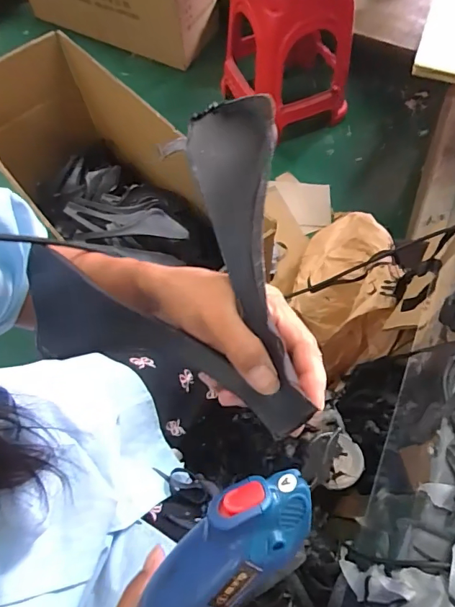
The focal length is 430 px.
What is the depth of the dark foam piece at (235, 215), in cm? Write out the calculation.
Opposite edges: (265, 95), (267, 429)
Actual size ≈ 21.8 cm
Size in the image = sqrt((267 - 265)^2 + (429 - 95)^2) = 334 px
Depth = focal length * actual size / size in the image = 430 * 21.8 / 334 = 28.1 cm
